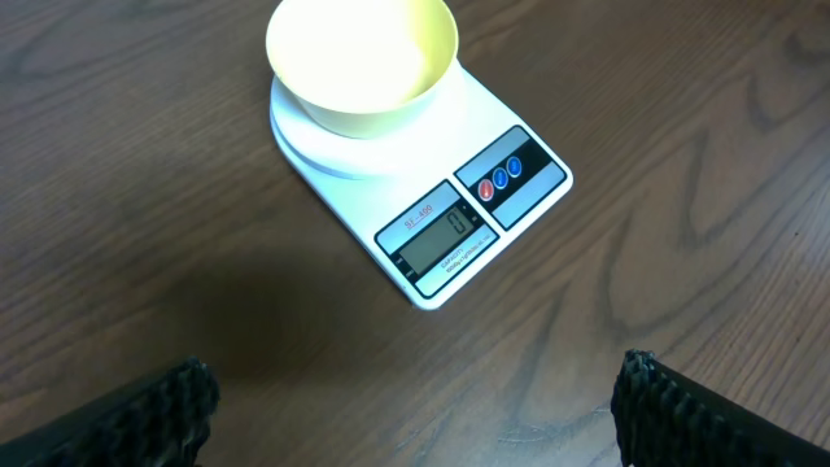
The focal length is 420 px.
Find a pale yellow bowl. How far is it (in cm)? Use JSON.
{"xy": [361, 52], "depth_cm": 29.9}
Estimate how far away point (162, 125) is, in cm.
32.8
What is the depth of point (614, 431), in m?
0.26
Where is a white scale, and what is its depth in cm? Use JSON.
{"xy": [436, 190], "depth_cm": 29.1}
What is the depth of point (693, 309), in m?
0.29
